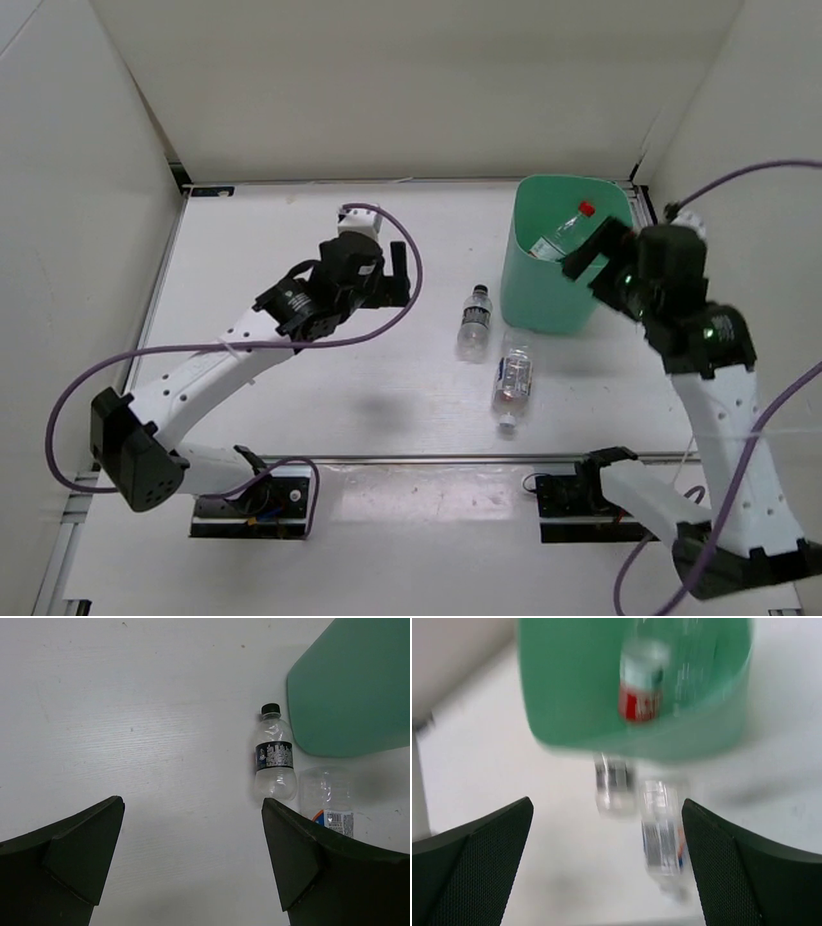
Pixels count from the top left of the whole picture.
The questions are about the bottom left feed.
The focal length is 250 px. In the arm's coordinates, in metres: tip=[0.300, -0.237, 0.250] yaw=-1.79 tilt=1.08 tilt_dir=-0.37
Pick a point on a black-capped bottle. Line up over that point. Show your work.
Black-capped bottle: at (275, 759)
Spot straight below the gripper: (154, 812)
Offset right in the picture ≈ 0.167 m
Offset up in the picture ≈ 0.078 m
Picture right, in the arm's axes = (cos(yaw), sin(yaw)) = (cos(-1.79), sin(-1.79)) = (-0.217, -0.976)
Picture up, in the arm's axes = (-sin(yaw), cos(yaw)) = (0.976, -0.217)
Move = offset right · picture right + offset up · picture up = 0.167 · (-0.217, -0.976) + 0.078 · (0.976, -0.217) = (0.040, -0.180) m
Target = tip + move = (0.300, -0.237) + (0.040, -0.180) = (0.340, -0.417) m
Length of the move = √(0.040² + (-0.180)²) = 0.184 m
Lined up before the move (within 0.02 m)? 0.184 ≥ 0.02, so no
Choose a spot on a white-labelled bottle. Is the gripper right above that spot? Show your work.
White-labelled bottle: at (330, 804)
Spot straight below the gripper: (154, 812)
Offset right in the picture ≈ 0.300 m
Offset up in the picture ≈ 0.017 m
Picture right, in the arm's axes = (cos(yaw), sin(yaw)) = (cos(-1.79), sin(-1.79)) = (-0.217, -0.976)
Picture up, in the arm's axes = (-sin(yaw), cos(yaw)) = (0.976, -0.217)
Move = offset right · picture right + offset up · picture up = 0.300 · (-0.217, -0.976) + 0.017 · (0.976, -0.217) = (-0.049, -0.296) m
Target = tip + move = (0.300, -0.237) + (-0.049, -0.296) = (0.251, -0.533) m
Length of the move = √((-0.049)² + (-0.296)²) = 0.300 m
Lined up (within 0.02 m)? 0.300 ≥ 0.02, so no
